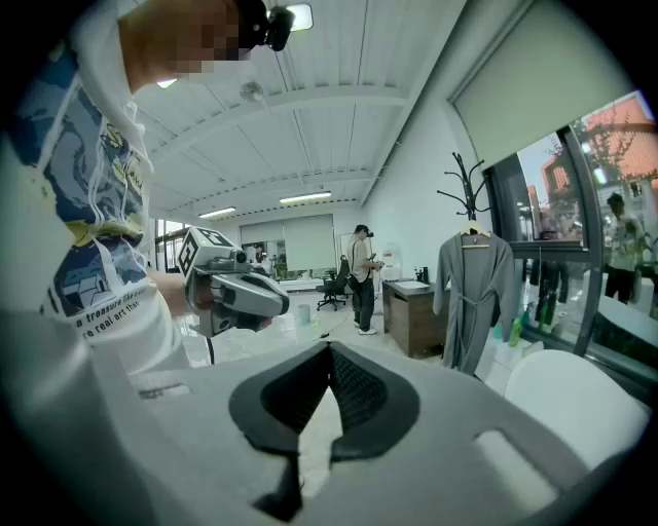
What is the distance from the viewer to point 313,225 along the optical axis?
4.518 m

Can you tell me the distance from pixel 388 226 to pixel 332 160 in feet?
5.773

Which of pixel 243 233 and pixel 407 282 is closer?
pixel 407 282

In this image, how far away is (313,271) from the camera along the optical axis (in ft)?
15.094

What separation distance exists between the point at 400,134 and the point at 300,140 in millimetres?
1547

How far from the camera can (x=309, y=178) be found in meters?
3.252

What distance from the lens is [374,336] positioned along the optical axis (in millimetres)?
1969

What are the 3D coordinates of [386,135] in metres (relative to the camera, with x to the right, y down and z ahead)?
(0.877, -2.006, 1.948)

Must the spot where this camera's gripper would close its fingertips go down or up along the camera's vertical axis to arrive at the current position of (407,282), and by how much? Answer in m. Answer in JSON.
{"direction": "down", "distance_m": 0.186}

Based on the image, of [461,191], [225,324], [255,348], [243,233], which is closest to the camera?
[225,324]

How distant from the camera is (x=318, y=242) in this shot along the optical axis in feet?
14.923

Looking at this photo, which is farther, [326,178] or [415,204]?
[326,178]

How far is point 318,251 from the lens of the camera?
456.4 cm

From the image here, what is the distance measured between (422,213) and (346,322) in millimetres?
2040

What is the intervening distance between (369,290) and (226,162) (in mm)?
3220

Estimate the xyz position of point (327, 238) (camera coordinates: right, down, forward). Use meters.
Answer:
(-0.075, -0.713, 4.537)

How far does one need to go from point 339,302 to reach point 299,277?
1.579 meters

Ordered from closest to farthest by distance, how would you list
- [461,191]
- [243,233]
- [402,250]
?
[461,191], [402,250], [243,233]

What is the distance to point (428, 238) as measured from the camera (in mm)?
1692

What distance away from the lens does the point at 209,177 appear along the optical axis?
97.51 inches

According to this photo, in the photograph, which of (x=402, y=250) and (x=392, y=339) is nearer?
(x=392, y=339)

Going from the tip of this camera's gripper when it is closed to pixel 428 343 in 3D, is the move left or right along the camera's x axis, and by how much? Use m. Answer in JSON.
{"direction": "right", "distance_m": 0.964}

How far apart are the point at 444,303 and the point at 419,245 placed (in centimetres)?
93.1

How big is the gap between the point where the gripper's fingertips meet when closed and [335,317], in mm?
2858

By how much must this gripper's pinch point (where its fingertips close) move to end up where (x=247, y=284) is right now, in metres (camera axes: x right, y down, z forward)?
(-0.080, -0.031, 0.044)

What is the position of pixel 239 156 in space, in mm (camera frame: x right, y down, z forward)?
(-1547, -1812, 2116)

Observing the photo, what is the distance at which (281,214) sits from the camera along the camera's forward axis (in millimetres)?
4481
